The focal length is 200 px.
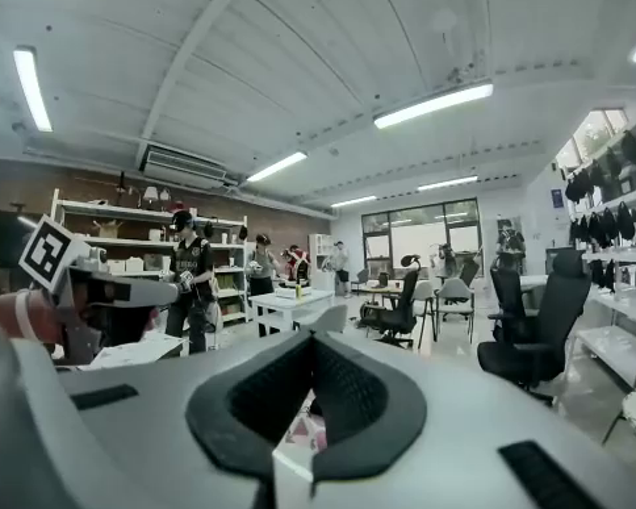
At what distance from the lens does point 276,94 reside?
164.0 centimetres

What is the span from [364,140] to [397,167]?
1.260m

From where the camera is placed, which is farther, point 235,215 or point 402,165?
point 235,215

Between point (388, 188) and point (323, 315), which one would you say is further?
point (388, 188)

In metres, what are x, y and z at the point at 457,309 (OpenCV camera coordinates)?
(1.762, 0.730, 2.189)

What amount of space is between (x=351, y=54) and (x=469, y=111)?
1686 mm

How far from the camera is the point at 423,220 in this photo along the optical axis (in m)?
4.535

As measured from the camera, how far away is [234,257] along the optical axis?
369.3 cm

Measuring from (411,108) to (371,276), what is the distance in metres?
4.322

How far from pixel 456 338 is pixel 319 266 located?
3.856 meters

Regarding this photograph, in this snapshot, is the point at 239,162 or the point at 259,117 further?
the point at 239,162

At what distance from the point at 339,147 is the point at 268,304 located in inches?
97.45

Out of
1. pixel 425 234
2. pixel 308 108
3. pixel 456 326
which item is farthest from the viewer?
pixel 425 234

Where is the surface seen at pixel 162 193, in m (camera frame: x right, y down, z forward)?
(-2.301, -0.845, 2.382)

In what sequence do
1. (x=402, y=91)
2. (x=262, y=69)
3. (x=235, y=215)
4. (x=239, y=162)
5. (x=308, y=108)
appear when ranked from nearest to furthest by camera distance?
(x=262, y=69), (x=402, y=91), (x=308, y=108), (x=239, y=162), (x=235, y=215)

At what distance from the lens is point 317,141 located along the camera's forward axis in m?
2.431

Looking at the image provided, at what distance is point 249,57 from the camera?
1149mm

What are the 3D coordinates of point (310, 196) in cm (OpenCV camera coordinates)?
(-18.4, -146.5, 486.1)

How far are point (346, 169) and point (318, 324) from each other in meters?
3.038

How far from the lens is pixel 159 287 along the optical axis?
0.187 meters

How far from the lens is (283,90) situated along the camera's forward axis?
159.6 cm

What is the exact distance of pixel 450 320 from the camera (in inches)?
114.41

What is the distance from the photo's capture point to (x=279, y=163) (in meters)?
2.495
